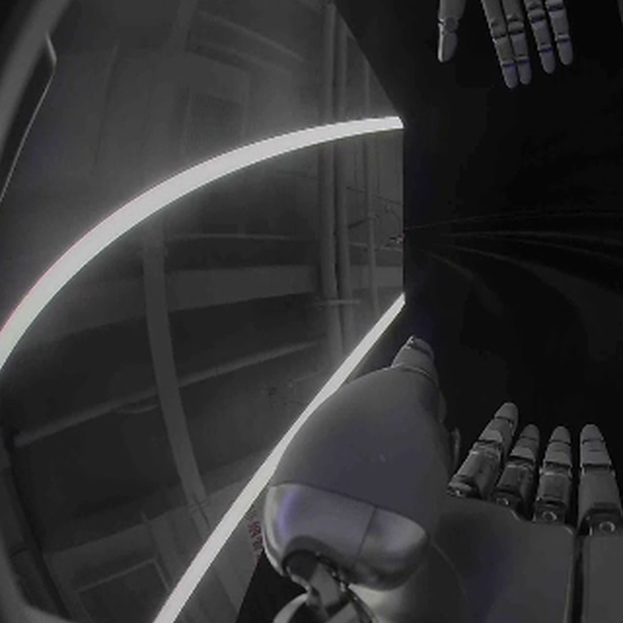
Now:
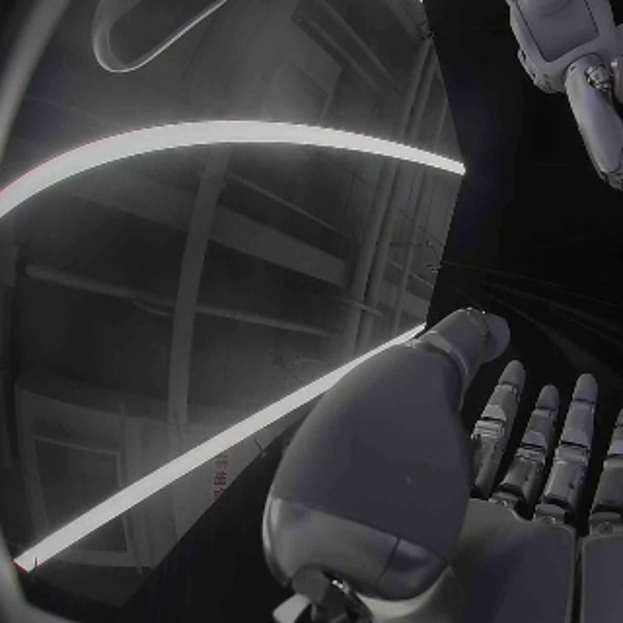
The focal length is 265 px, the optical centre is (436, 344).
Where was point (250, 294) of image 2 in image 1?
[226, 343]
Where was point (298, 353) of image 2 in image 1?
[290, 374]
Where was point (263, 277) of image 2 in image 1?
[234, 319]
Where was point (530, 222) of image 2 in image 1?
[485, 154]
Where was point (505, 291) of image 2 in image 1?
[476, 235]
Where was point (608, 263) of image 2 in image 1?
[576, 171]
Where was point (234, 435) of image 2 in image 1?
[254, 490]
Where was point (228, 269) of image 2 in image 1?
[198, 330]
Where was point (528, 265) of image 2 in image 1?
[493, 199]
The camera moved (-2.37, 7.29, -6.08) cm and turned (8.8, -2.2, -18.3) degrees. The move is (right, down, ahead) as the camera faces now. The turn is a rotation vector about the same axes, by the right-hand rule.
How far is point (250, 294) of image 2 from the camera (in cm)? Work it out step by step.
In image 1: (226, 343)
Lens distortion: too large to triangulate
Estimated depth ≈ 192.1 cm
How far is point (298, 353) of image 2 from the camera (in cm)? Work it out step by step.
In image 1: (290, 374)
Lens distortion: too large to triangulate
Estimated depth ≈ 238.1 cm
